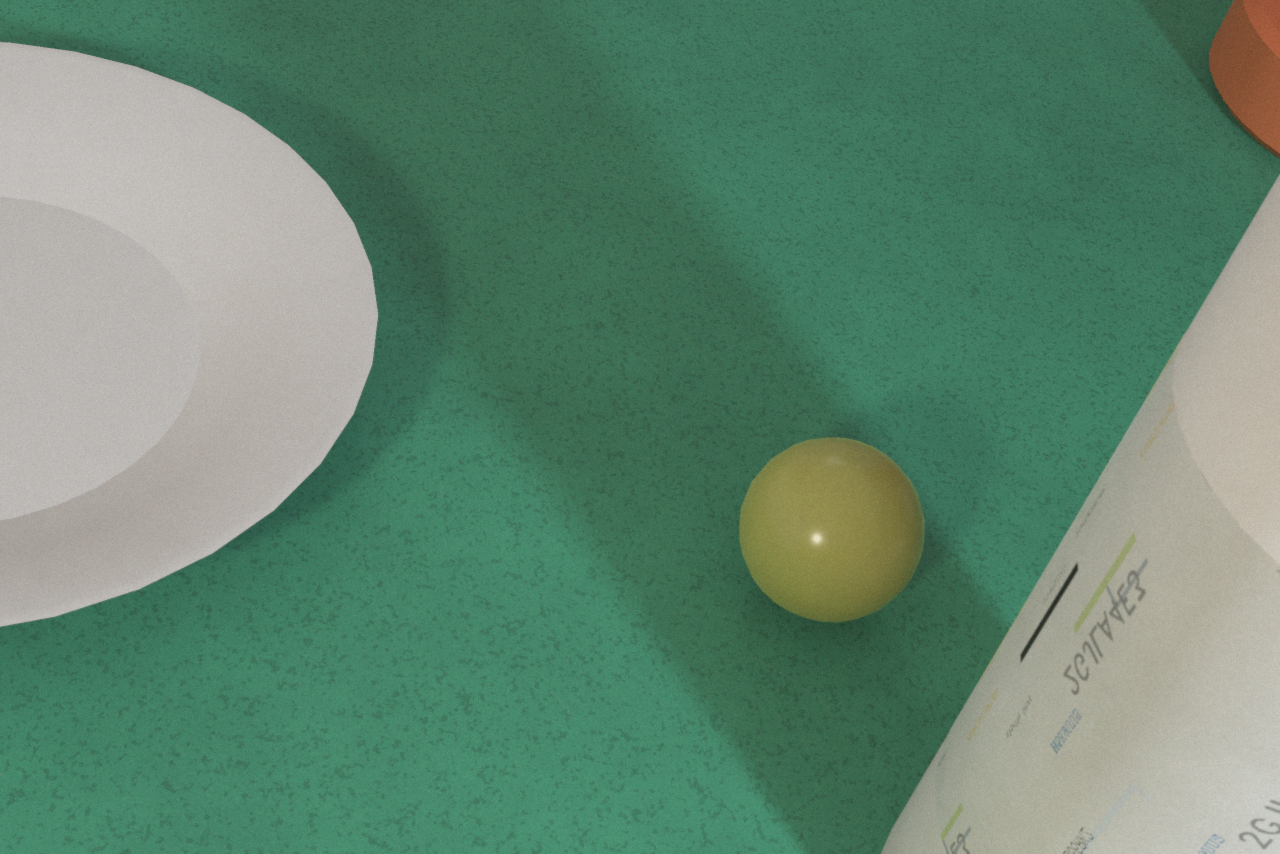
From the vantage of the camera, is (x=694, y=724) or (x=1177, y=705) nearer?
(x=1177, y=705)

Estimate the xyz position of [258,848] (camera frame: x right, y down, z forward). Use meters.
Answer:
(-0.075, 0.083, 0.329)

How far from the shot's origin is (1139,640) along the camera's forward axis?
0.817 feet

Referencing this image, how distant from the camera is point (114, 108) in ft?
1.464

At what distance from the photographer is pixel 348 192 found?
467 millimetres

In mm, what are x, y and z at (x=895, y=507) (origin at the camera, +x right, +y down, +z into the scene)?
(57, 18, 370)

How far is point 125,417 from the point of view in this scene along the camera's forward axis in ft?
1.284

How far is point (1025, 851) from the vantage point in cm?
28.7

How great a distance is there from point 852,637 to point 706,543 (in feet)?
0.137

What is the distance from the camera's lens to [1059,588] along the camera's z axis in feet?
0.897

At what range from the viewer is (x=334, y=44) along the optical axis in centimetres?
51.3

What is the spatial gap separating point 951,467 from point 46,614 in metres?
0.229

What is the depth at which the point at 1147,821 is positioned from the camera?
10.28 inches

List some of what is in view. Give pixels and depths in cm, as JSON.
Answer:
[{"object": "ball", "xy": [831, 529], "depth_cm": 36.5}]

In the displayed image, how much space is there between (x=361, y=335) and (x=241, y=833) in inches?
4.90

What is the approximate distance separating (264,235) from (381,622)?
0.381 ft

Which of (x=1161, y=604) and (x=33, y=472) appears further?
(x=33, y=472)

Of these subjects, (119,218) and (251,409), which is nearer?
(251,409)
